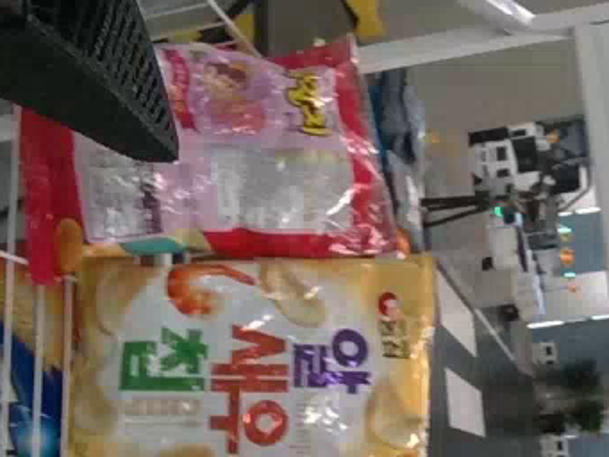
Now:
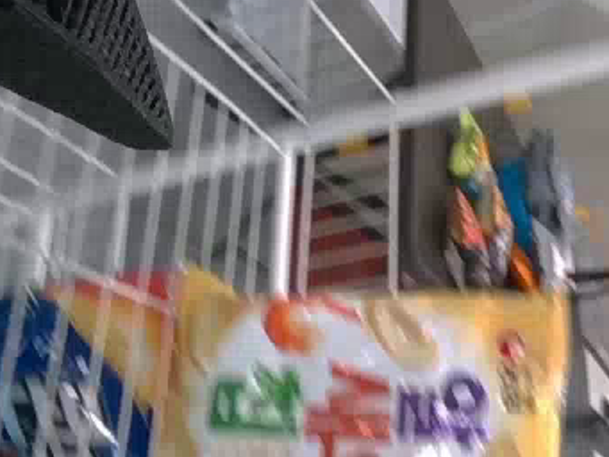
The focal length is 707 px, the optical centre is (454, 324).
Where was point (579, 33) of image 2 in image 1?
out of view
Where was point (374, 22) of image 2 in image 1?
out of view
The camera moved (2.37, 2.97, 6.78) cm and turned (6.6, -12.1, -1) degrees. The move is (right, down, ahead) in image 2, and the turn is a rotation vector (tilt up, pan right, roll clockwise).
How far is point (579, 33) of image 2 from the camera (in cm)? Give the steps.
In image 1: out of view, so can't triangulate
Estimated depth ≈ 194.7 cm
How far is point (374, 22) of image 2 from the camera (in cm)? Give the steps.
In image 1: out of view, so can't triangulate
Estimated depth ≈ 203.6 cm
